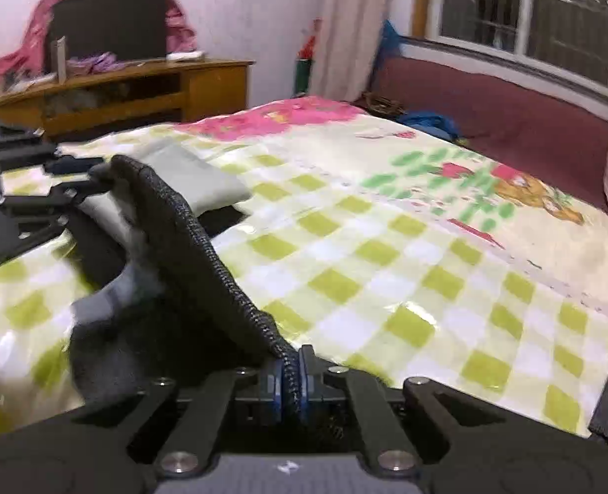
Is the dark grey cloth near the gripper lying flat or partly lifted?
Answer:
The dark grey cloth is partly lifted, with one edge raised up.
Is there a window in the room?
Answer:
Yes, at the upper right.
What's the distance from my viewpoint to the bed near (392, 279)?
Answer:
About 48.2cm
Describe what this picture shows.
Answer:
A robot gripper is at a dark grey cloth on a surface with a yellow-green and white checked cover, with a wooden cabinet and a window in the background of the room.
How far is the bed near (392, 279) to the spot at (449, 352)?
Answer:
About 13.5cm
